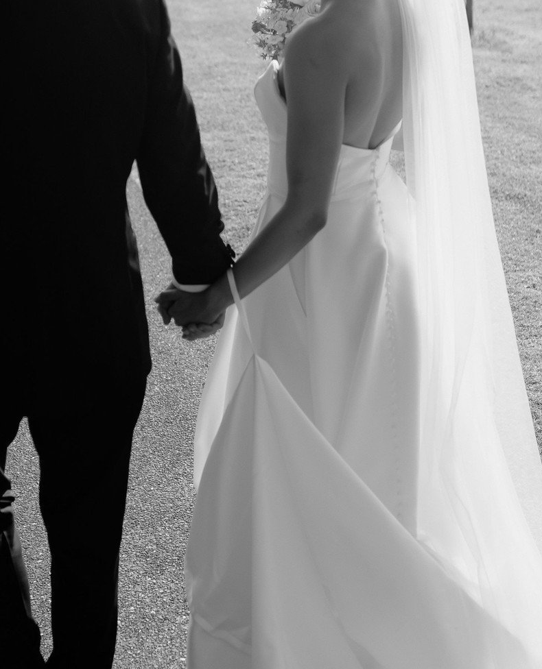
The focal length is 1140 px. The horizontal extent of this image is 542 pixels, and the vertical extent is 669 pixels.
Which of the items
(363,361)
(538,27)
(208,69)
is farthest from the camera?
(538,27)

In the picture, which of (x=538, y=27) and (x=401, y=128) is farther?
(x=538, y=27)

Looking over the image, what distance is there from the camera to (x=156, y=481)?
4232 mm

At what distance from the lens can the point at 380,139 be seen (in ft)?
9.16

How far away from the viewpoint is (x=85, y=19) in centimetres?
215

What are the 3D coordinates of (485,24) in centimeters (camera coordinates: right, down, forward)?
(251, -364, 1313)

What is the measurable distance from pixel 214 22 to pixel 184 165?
1061cm

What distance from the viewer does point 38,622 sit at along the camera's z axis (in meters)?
3.43

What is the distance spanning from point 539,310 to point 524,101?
14.9 ft

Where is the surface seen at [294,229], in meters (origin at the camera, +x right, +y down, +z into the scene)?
(0.05, -0.24, 2.62)

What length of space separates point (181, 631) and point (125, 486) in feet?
3.08

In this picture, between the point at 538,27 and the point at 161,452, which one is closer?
the point at 161,452

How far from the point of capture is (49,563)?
3706 millimetres

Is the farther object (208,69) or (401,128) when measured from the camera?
(208,69)

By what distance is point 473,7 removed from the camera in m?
13.1

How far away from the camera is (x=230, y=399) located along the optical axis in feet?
9.12

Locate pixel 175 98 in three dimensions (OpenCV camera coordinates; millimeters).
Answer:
(-196, -483, 2314)

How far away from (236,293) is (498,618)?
0.99 m

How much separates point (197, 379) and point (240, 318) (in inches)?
91.1

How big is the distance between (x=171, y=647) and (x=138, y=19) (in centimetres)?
185

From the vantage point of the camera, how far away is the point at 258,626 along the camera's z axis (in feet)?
8.52

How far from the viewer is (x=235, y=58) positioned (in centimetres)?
1113

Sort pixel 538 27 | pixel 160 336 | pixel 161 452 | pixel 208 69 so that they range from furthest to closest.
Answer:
1. pixel 538 27
2. pixel 208 69
3. pixel 160 336
4. pixel 161 452
